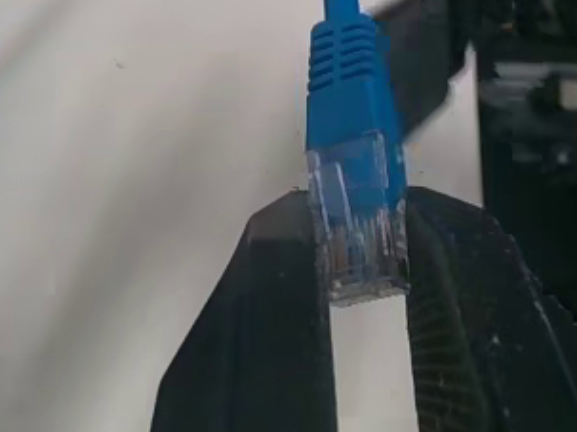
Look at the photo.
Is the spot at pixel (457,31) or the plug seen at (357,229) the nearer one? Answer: It's the plug seen at (357,229).
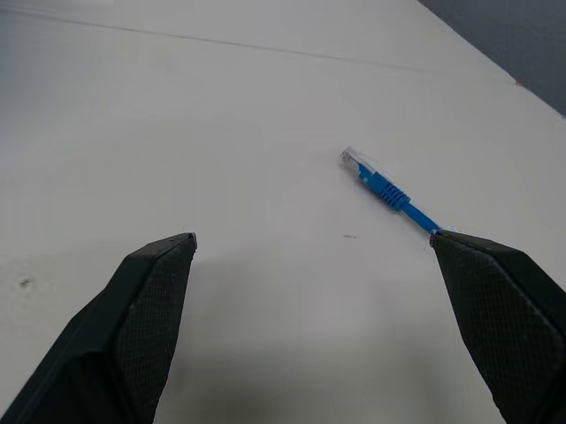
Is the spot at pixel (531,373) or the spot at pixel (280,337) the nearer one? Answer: It's the spot at pixel (531,373).
